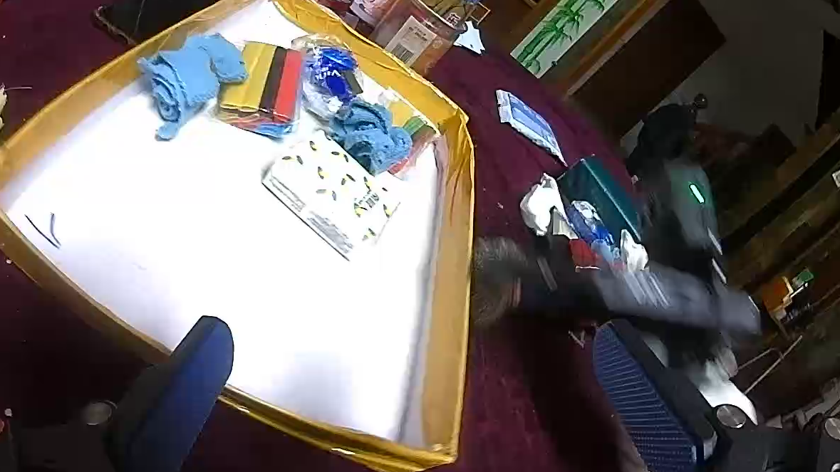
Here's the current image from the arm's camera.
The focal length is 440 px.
The vertical direction in the picture that takes the spotted tissue pack to the phone is up.
Which way the spotted tissue pack moves to reach the phone, left or right in the image: left.
Horizontal move in the image needed to bring the phone to the gold-walled box seen at <455, 244>: right.
Along the image's vertical axis, the gold-walled box seen at <455, 244> is displaced from the phone in this direction: down.
